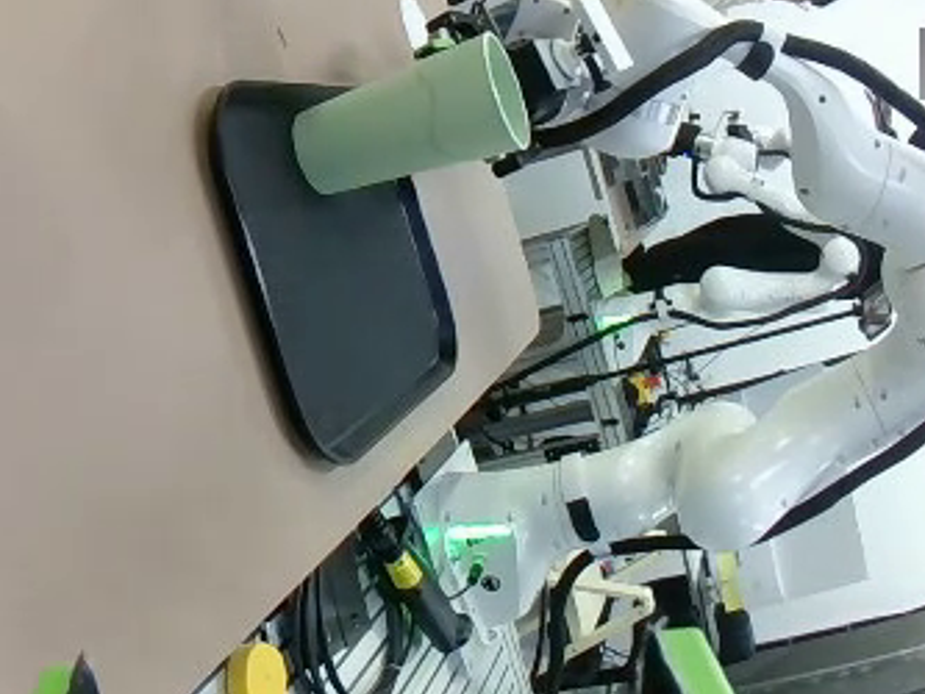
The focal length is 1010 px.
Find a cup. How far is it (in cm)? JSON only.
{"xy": [454, 109], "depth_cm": 65.2}
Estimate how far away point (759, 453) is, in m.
0.970
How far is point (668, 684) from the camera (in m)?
0.124
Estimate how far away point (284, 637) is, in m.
0.815
